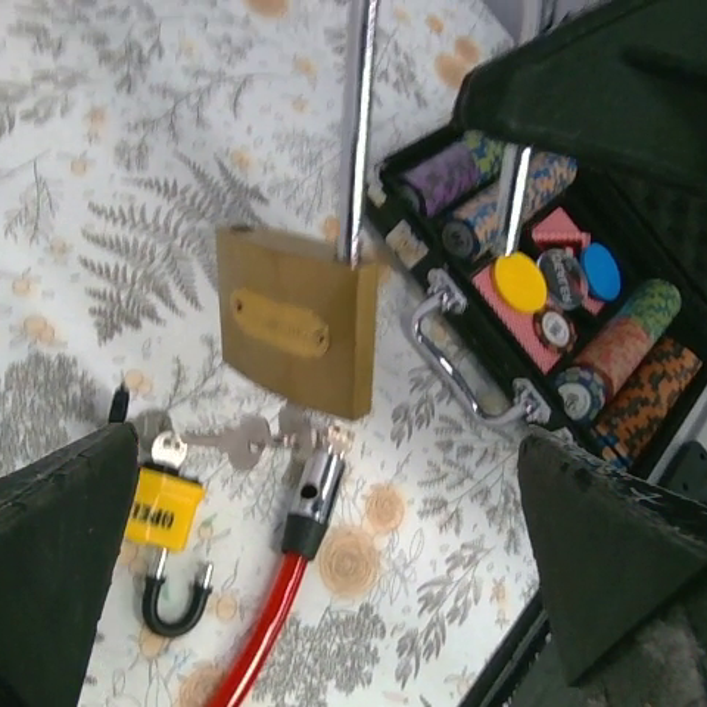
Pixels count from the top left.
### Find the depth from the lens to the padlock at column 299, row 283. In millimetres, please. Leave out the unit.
161

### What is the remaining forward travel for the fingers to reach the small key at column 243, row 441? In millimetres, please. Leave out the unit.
122

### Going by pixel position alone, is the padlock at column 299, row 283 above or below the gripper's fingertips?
above

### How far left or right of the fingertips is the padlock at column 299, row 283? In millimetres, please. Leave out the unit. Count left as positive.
6

